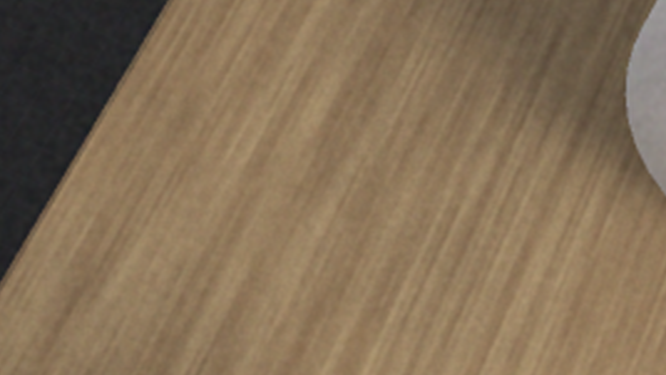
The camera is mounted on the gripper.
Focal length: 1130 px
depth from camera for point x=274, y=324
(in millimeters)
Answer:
267 mm
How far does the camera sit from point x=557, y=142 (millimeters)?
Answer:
275 mm
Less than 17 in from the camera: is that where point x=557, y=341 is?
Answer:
yep
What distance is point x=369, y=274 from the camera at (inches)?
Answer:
10.6 in
